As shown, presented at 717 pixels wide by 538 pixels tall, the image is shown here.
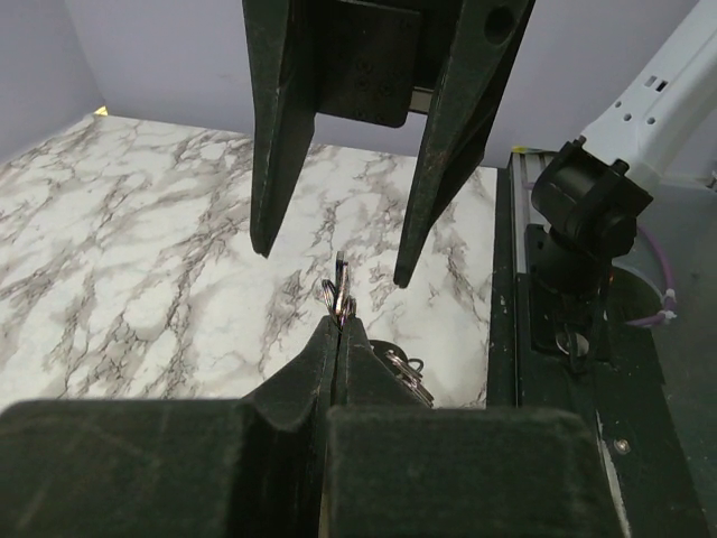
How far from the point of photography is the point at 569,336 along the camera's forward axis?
0.409m

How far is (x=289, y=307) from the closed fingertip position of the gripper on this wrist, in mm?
300

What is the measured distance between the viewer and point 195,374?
0.380 metres

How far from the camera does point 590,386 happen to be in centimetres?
38.0

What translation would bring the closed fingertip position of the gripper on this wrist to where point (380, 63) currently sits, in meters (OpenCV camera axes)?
(0.014, -0.099, 0.017)

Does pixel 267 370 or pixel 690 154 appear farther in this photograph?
pixel 690 154

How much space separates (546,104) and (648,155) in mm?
342

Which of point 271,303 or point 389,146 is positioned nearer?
point 271,303

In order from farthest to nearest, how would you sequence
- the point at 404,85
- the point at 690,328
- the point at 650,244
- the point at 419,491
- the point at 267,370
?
the point at 650,244 > the point at 690,328 > the point at 267,370 > the point at 404,85 > the point at 419,491

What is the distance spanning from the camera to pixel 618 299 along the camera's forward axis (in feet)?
1.513

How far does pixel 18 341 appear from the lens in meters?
0.402

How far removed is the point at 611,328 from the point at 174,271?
455 millimetres

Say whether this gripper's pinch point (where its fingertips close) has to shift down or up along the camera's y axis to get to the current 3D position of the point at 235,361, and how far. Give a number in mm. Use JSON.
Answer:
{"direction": "down", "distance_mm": 59}

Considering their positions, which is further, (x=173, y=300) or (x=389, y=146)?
(x=389, y=146)

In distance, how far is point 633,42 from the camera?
568mm

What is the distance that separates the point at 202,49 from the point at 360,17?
66.4 centimetres

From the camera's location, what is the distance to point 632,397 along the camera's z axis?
0.371 metres

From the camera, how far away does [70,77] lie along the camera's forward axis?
0.736 m

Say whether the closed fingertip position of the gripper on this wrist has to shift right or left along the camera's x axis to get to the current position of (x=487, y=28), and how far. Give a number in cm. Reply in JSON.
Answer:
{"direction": "right", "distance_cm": 4.2}

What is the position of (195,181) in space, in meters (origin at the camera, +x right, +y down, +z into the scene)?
(-0.233, -0.131, 0.614)

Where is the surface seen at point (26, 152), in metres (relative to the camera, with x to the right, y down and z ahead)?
(-0.515, -0.186, 0.667)

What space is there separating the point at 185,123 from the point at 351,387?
83.3 centimetres

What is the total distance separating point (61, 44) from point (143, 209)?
15.37 inches

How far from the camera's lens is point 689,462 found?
0.331 meters

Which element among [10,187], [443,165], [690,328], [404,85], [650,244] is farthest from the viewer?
[10,187]

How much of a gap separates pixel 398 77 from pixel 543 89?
0.558 metres

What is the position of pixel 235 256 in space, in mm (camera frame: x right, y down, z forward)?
(-142, -21, 497)
